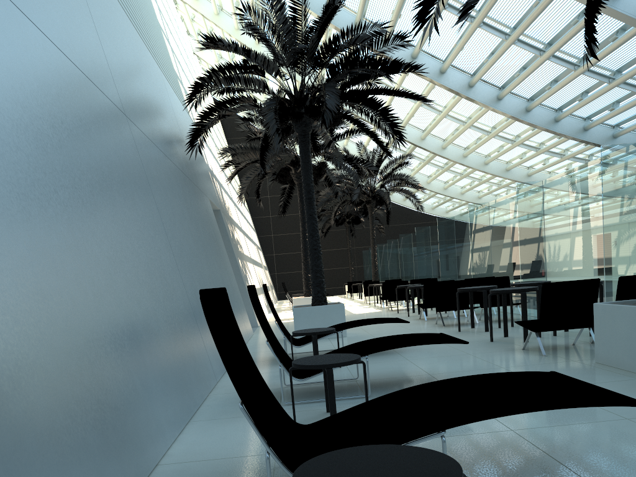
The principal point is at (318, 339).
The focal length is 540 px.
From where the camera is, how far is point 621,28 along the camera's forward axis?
470 inches

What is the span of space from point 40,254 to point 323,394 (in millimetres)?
3137

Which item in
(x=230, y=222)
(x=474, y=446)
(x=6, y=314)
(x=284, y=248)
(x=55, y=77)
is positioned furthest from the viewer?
(x=284, y=248)

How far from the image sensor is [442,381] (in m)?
3.39

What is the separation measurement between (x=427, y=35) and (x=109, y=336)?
14.5 m

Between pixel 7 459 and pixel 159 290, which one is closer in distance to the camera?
pixel 7 459

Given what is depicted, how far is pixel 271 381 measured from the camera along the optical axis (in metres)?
6.45

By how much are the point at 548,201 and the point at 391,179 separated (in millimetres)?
14412

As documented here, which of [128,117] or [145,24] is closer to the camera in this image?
[128,117]

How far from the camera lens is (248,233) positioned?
24528 millimetres

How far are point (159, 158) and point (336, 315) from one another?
4.35 metres

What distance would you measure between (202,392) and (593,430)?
12.0 ft

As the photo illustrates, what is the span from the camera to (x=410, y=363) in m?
6.82

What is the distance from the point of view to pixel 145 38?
10228 millimetres

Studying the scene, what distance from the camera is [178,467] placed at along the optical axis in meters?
3.57

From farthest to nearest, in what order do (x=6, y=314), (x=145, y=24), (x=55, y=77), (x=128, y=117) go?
(x=145, y=24)
(x=128, y=117)
(x=55, y=77)
(x=6, y=314)

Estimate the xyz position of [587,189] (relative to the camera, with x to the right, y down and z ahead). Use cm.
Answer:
(438, -245, 882)

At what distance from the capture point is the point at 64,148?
3.81m

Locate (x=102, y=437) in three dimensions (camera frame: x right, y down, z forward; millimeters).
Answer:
(-1175, 537, 2957)

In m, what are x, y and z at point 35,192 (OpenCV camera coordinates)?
(-1.62, -0.84, 3.10)

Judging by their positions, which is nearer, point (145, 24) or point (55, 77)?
point (55, 77)

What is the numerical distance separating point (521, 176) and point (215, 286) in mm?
18147

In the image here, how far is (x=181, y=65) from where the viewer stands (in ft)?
55.2
